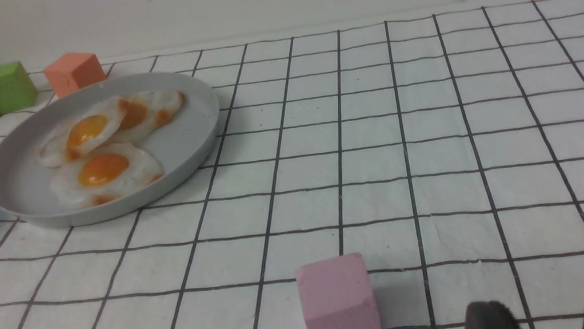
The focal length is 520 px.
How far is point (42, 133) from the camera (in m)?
0.45
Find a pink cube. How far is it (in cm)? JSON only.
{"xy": [334, 284], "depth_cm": 25.2}
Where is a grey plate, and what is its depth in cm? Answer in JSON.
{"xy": [16, 182], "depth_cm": 41.0}
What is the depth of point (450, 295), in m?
0.28
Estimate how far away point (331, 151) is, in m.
0.39
